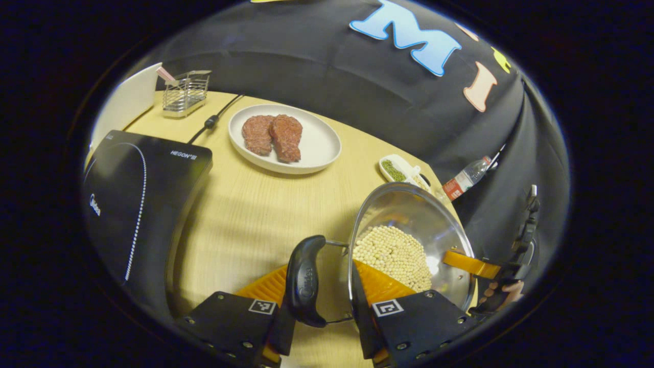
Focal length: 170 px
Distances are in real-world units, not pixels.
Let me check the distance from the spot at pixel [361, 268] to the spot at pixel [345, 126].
47 centimetres
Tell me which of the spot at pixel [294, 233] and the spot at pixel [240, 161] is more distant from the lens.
the spot at pixel [240, 161]
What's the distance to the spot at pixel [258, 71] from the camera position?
33 centimetres
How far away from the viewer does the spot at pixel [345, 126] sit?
48 centimetres
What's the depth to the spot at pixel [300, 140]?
31 centimetres
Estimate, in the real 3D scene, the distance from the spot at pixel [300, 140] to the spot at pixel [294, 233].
21 centimetres
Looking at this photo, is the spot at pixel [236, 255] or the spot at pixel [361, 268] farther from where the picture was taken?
the spot at pixel [236, 255]
